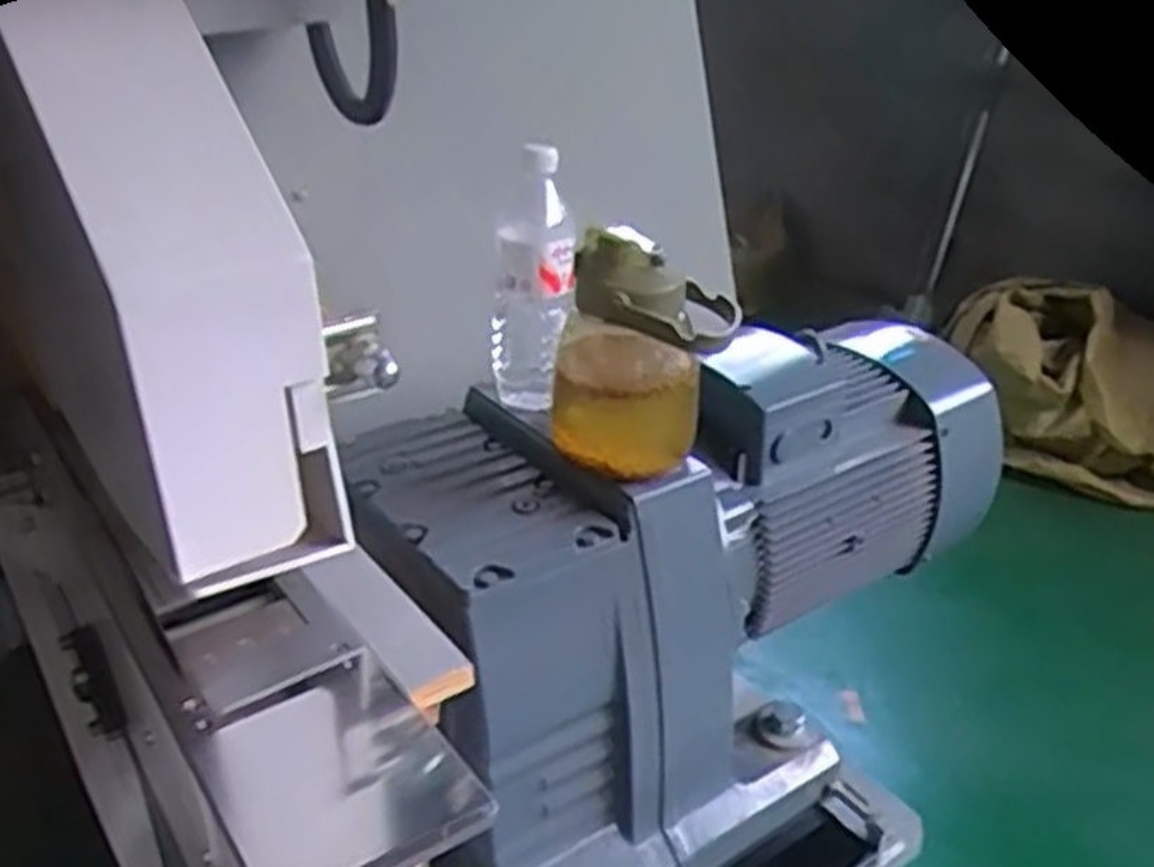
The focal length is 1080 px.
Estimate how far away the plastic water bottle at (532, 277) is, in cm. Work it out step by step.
Edges: (541, 144), (525, 409)
Physical size: about 23.4 cm
Size in pixels = sqrt((541 - 525)^2 + (409 - 144)^2) = 265 px
Depth = focal length * physical size / size in pixels = 1080 * 23.4 / 265 = 95.4 cm
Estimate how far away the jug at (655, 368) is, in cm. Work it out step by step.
Edges: (656, 243), (571, 460)
Physical size: about 18.5 cm
Size in pixels = sqrt((656 - 571)^2 + (460 - 243)^2) = 233 px
Depth = focal length * physical size / size in pixels = 1080 * 18.5 / 233 = 85.8 cm
